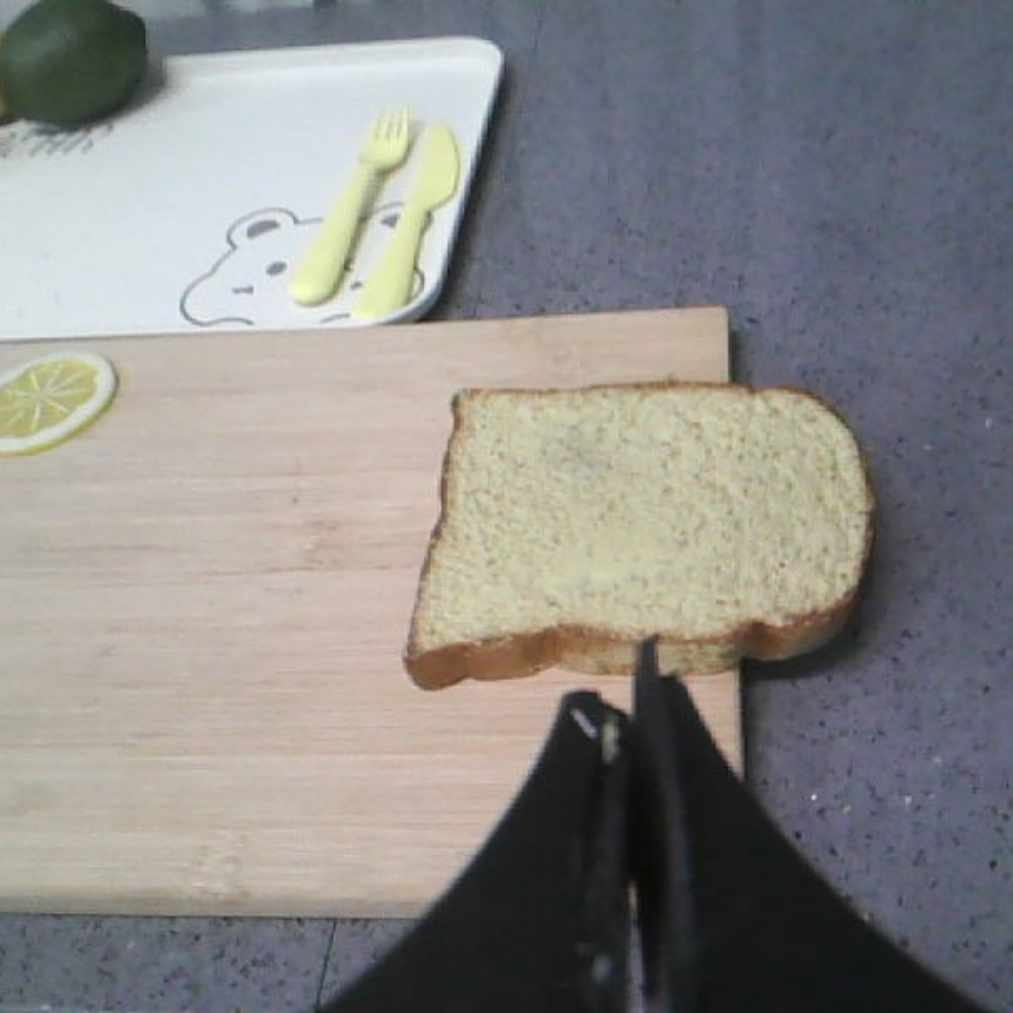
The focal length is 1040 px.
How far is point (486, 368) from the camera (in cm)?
41.2
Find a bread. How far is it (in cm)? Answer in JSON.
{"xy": [695, 515], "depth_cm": 32.6}
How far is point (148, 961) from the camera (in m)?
0.29
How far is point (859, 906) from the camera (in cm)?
27.5
